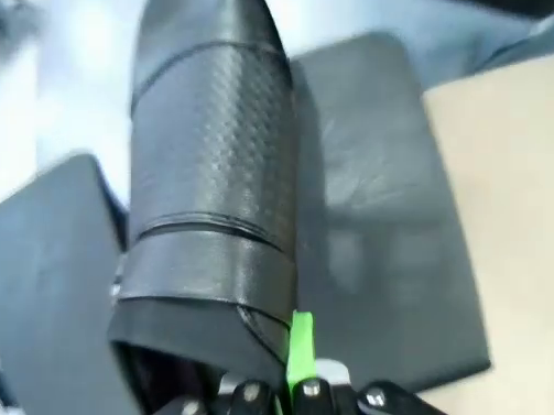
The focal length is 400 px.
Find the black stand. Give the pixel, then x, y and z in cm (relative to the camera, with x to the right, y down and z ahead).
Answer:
(386, 213), at (7.2, 0.3, 25.7)

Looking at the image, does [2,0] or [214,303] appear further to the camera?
[2,0]

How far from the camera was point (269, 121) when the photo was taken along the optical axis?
0.454ft

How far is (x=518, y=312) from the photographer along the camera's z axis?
29.7 centimetres

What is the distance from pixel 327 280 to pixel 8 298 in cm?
29.7

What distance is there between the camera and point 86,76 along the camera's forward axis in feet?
5.532

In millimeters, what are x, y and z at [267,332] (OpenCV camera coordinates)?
(-3, 37, 113)

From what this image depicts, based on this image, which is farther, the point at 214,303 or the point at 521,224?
the point at 521,224

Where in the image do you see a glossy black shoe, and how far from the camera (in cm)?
(216, 170), 12.7 cm

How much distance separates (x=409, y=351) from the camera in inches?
10.01

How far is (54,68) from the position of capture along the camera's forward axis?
1.781 m

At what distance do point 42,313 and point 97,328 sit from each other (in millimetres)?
63

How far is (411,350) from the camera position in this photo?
0.254 meters

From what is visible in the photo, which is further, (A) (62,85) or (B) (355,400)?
(A) (62,85)

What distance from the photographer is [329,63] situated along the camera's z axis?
26.0cm

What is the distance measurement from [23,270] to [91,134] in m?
1.460

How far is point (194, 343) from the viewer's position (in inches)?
4.23

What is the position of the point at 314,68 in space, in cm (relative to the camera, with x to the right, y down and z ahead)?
(2.5, -9.5, 26.2)

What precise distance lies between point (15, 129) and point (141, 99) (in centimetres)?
214.4
